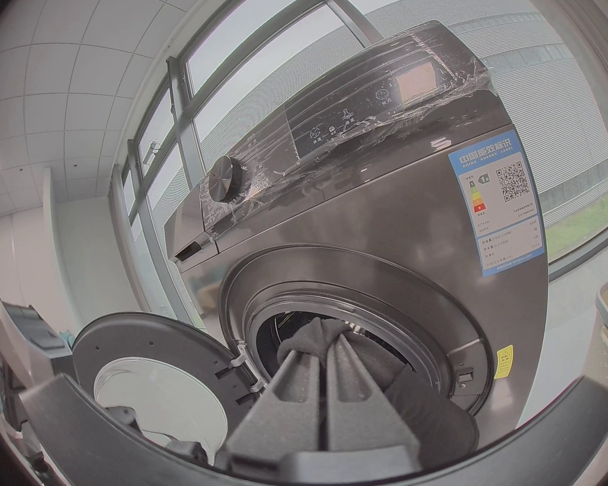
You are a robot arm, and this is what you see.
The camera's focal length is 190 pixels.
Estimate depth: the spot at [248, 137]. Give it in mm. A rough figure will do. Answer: about 206 millimeters
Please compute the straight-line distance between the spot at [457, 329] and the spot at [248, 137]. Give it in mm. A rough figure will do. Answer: about 315 millimeters
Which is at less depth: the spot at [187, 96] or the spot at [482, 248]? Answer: the spot at [482, 248]
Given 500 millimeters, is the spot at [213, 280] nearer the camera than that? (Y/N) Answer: Y
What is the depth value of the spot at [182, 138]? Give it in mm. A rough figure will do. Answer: about 1253 millimeters
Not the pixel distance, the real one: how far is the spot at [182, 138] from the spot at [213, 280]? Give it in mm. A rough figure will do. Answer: about 1541 millimeters
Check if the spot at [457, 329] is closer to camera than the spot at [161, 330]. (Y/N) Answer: Y
